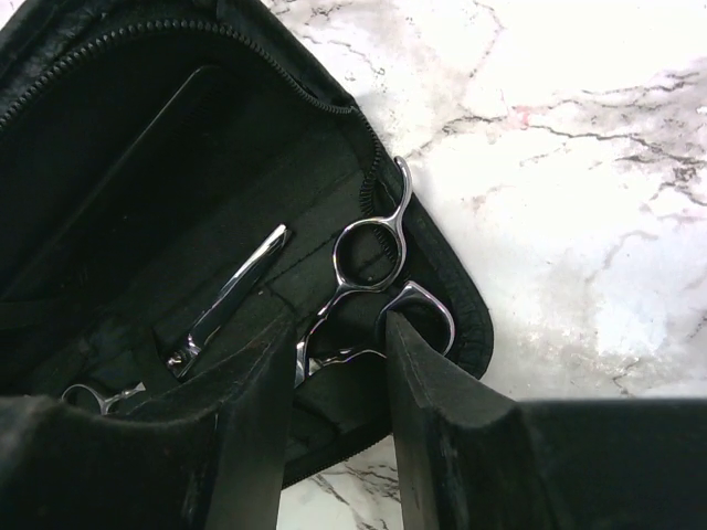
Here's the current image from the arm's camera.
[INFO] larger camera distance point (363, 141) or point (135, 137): point (363, 141)
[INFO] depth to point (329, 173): 0.155m
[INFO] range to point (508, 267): 0.144m
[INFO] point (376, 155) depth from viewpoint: 0.147m
